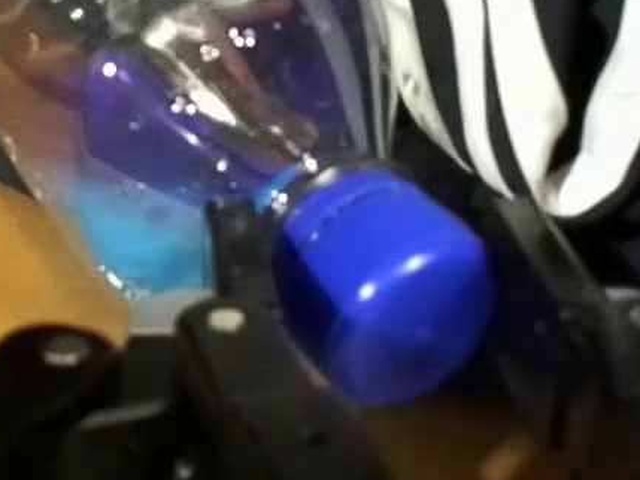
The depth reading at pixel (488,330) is 17.6 centimeters.
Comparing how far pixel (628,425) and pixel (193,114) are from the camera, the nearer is pixel (628,425).
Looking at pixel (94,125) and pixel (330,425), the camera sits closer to pixel (330,425).
